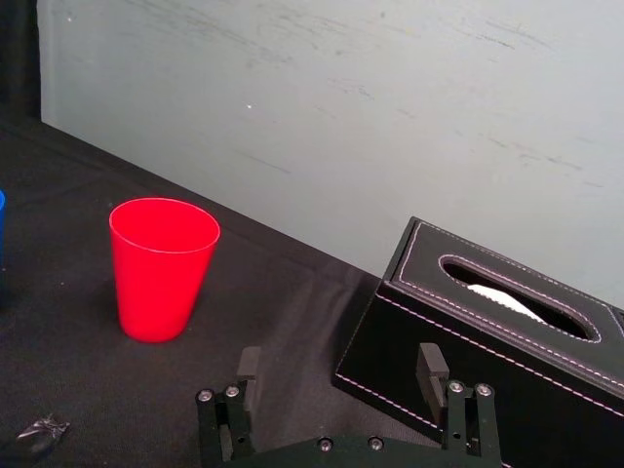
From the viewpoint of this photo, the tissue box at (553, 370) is 21 centimeters away.
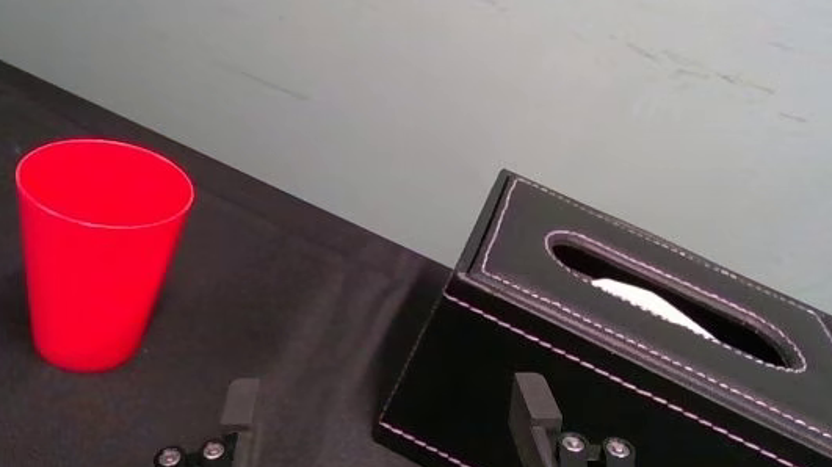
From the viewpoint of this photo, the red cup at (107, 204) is 27 centimeters away.
